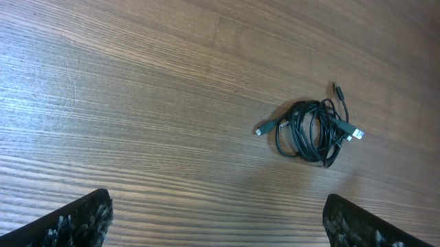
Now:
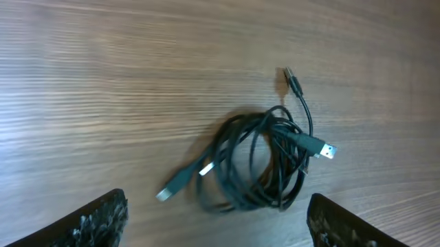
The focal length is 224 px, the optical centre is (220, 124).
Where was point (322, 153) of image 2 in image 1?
[353, 134]
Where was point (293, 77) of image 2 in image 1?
[339, 87]
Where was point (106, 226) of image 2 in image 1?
on the gripper
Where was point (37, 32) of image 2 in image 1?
[216, 28]
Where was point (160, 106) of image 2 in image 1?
[263, 82]
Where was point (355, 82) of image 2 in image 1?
[378, 105]
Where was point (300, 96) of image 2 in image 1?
[342, 99]
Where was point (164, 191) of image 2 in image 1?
[258, 130]
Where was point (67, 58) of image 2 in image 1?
[226, 44]
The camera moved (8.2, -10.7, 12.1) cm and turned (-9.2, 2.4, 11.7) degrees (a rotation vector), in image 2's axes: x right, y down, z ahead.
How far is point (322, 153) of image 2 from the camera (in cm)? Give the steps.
In image 1: (353, 134)
Lens distortion: small
Corrected for the turn = (353, 134) rotated by (9.2, -2.4, -11.7) degrees = (338, 72)
Parallax in y = 72 - 153 = -81 px
Pixels from centre = 72 - 124 = -52 px
Depth = (focal length * move down - pixels from centre * move ahead) / parallax = (224 * (-10.7) - (-52) * 12.1) / (-81) = (-2396.8 - (-629.2)) / (-81) = -1767.6 / (-81) = 21.8 cm
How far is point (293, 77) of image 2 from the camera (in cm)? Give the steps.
In image 1: (339, 87)
Lens distortion: small
Corrected for the turn = (339, 87) rotated by (9.2, -2.4, -11.7) degrees = (319, 27)
Parallax in y = 27 - 77 = -50 px
Pixels from centre = 27 - 124 = -97 px
Depth = (focal length * move down - pixels from centre * move ahead) / parallax = (224 * (-10.7) - (-97) * 12.1) / (-50) = (-2396.8 - (-1173.7)) / (-50) = -1223.1 / (-50) = 24.5 cm
